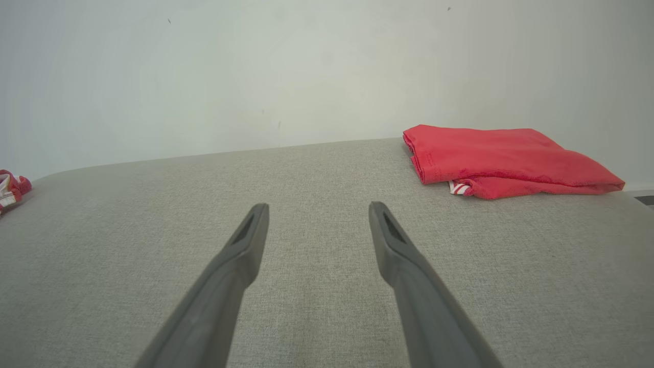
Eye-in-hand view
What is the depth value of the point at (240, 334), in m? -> 0.180
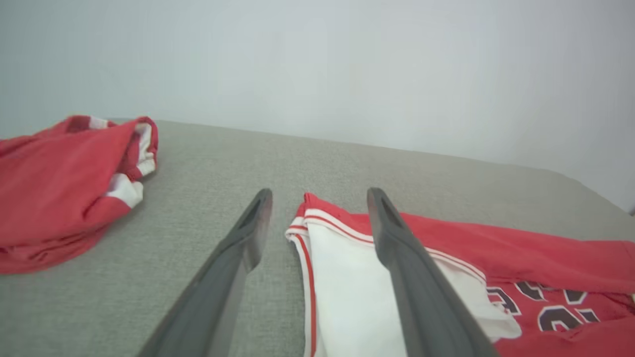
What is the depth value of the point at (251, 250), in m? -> 0.082
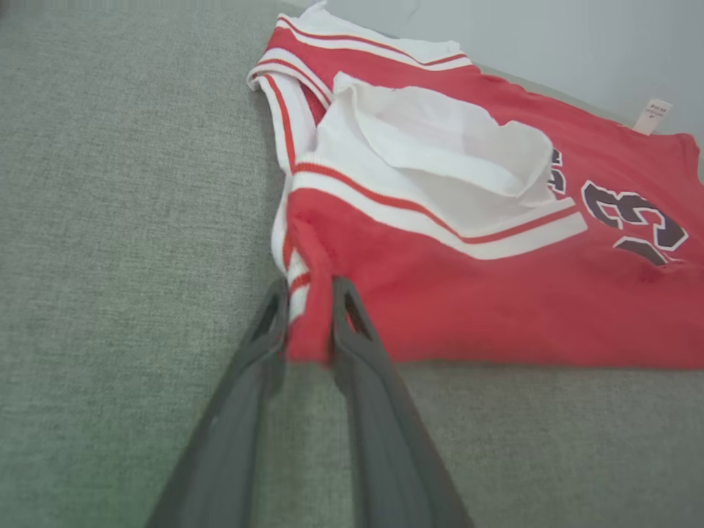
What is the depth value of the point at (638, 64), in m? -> 0.658
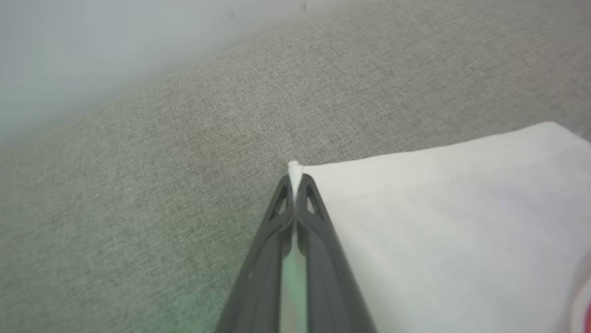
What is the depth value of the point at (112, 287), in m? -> 0.091
